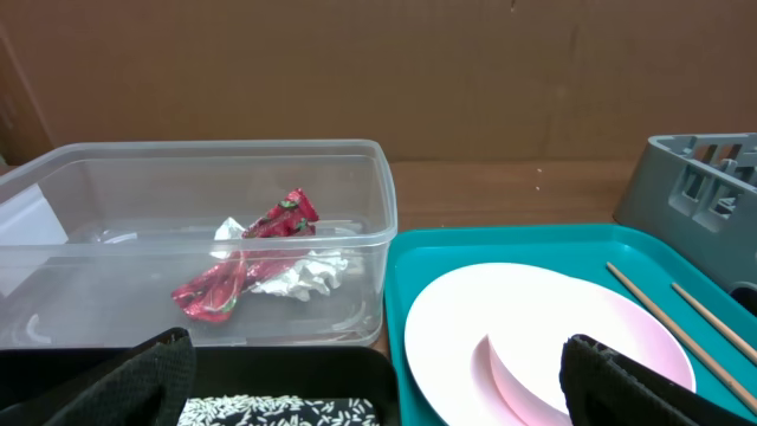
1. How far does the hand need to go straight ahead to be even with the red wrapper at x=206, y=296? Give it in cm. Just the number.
14.1
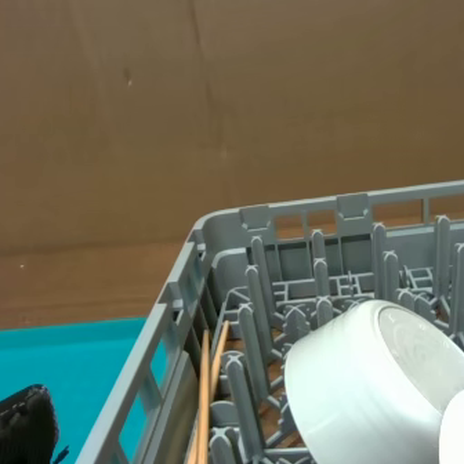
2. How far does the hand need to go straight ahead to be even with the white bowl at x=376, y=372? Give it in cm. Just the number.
7.6
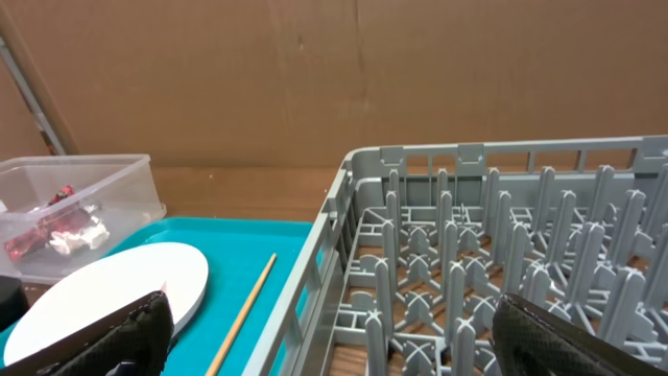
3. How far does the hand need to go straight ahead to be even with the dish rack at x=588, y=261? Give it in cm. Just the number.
14.4
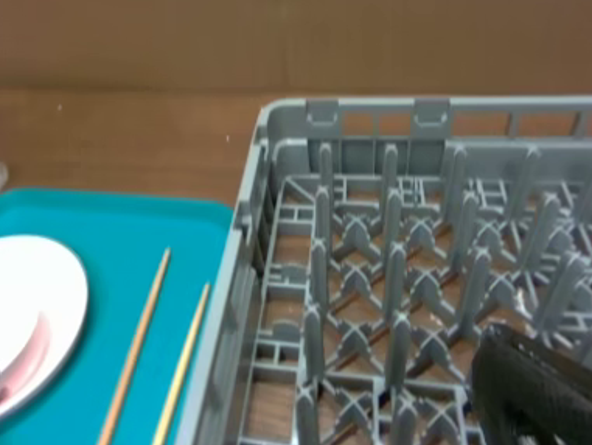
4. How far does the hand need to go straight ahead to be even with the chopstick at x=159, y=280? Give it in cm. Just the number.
29.1
